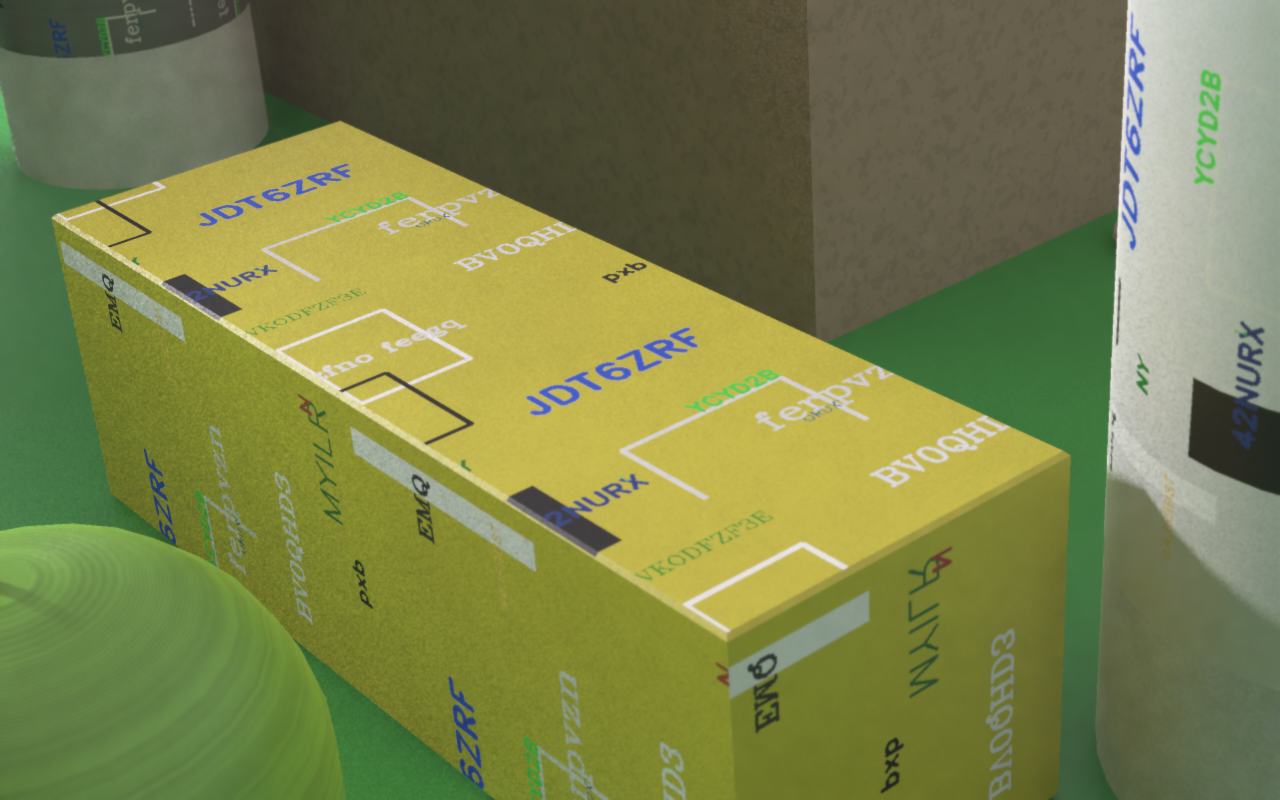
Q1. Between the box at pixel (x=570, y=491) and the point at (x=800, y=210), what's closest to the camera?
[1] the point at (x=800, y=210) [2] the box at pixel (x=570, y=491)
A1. [2]

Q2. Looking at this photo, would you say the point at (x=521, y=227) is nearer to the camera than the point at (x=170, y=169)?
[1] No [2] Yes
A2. [2]

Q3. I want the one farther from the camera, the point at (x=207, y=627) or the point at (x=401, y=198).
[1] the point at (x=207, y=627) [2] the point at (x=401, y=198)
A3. [2]

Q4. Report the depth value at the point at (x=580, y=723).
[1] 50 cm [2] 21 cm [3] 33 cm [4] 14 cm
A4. [3]

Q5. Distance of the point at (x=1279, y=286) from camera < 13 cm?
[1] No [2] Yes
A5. [1]

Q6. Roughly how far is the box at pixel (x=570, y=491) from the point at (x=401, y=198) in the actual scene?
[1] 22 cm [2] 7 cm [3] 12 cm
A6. [3]

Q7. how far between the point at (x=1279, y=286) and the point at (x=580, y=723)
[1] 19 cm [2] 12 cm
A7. [2]

